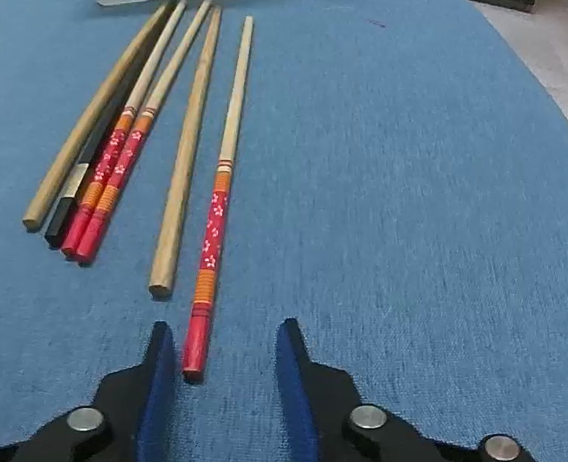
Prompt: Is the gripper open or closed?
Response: Open

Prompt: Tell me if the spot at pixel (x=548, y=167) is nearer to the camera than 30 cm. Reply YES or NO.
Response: YES

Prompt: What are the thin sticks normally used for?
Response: They are chopsticks, used for picking up and eating food.

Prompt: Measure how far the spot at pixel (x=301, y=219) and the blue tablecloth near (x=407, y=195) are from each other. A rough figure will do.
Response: Around 4 cm

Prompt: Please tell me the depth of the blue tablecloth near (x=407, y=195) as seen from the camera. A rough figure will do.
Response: Around 17 cm

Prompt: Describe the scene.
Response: Several chopsticks lie on a blue cloth-like surface, some plain wood, some with red patterned ends and one mostly black. The two dark fingers of a gripper reach in from the bottom edge. Part of a pale object shows at the top left, and a lighter surface is visible at the top right.

